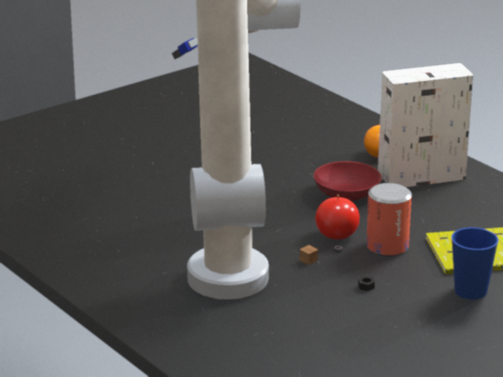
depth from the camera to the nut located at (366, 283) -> 8.4 feet
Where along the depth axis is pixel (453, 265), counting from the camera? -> 8.3 feet
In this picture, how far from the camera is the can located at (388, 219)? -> 8.7 feet
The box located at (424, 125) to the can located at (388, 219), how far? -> 1.0 feet
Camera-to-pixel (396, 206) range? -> 8.6 feet
